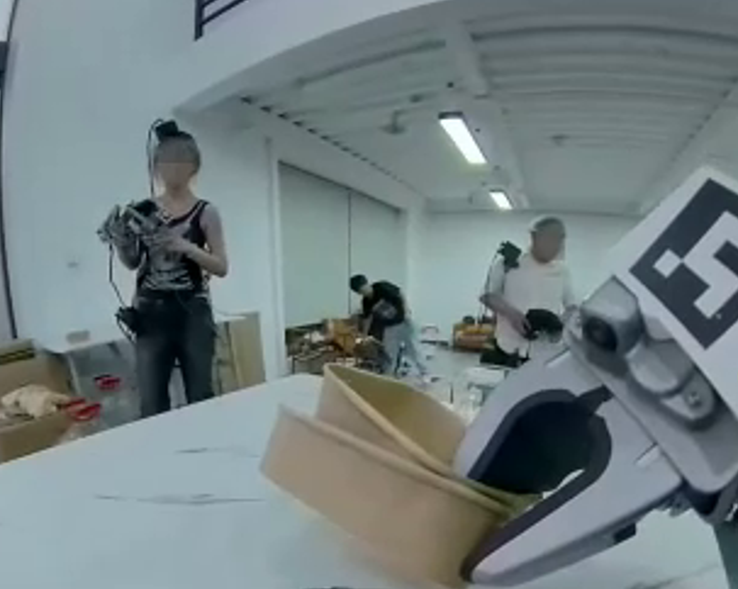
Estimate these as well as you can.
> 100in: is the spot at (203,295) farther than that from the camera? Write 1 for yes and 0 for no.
0
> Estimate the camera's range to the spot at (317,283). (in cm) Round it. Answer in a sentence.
The distance between the lens and the spot at (317,283) is 438cm.
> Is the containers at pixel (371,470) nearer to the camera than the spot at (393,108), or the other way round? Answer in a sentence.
Of the two, the spot at (393,108) and the containers at pixel (371,470), the one nearest the camera is the containers at pixel (371,470).
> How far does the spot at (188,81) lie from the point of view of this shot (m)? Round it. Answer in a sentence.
The depth of the spot at (188,81) is 2.51m.
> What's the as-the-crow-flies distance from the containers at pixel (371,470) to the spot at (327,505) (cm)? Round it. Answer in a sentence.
As the crow flies, the containers at pixel (371,470) to the spot at (327,505) is 3cm.
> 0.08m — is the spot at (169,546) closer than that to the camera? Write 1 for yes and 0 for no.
0
